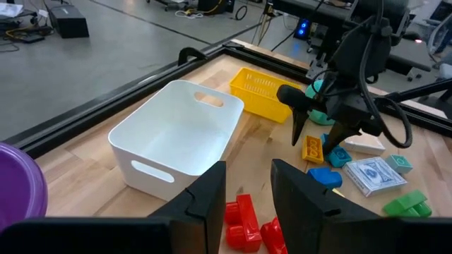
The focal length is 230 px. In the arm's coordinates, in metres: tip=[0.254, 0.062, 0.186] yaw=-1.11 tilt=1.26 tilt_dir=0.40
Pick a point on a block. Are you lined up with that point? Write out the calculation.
Block: pixel (311, 152)
Where the gripper would land if lowered straight down: below the picture
Offset right in the picture ≈ 0.180 m
Offset up in the picture ≈ 0.231 m
Picture right, in the arm's axes = (cos(yaw), sin(yaw)) = (cos(-1.11), sin(-1.11)) = (0.445, -0.896)
Picture up, in the arm's axes = (-sin(yaw), cos(yaw)) = (0.896, 0.445)
Move = offset right · picture right + offset up · picture up = 0.180 · (0.445, -0.896) + 0.231 · (0.896, 0.445) = (0.287, -0.058) m
Goal = tip + move = (0.254, 0.062) + (0.287, -0.058) = (0.541, 0.004) m
Distance to move = √(0.287² + (-0.058)²) = 0.293 m
Lined up (within 0.02 m)? 0.293 ≥ 0.02, so no
